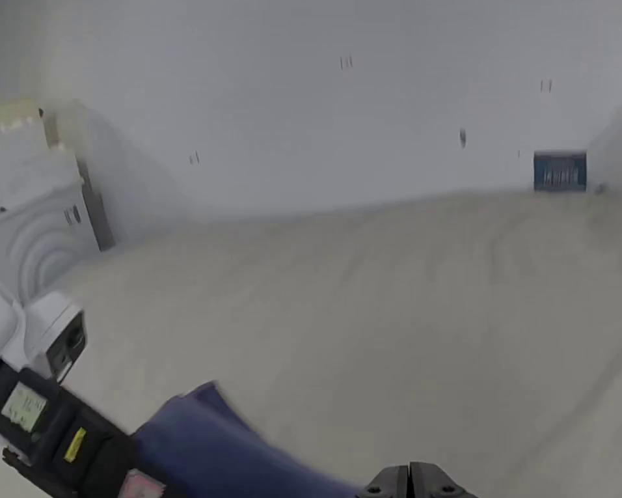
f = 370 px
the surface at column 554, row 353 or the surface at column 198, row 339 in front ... The surface at column 554, row 353
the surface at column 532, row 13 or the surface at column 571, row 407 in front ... The surface at column 571, row 407
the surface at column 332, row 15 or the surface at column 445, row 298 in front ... The surface at column 445, row 298
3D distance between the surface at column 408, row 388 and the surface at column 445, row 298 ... 178 millimetres
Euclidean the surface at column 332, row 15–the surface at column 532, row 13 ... 613 millimetres
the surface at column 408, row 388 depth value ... 336 millimetres
